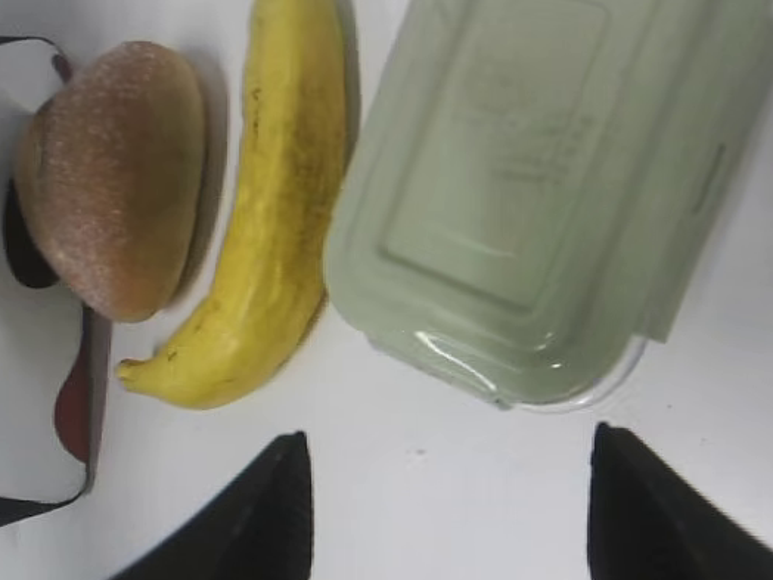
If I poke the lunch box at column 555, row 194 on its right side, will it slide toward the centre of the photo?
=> Yes.
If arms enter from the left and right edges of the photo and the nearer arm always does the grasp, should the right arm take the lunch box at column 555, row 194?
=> Yes.
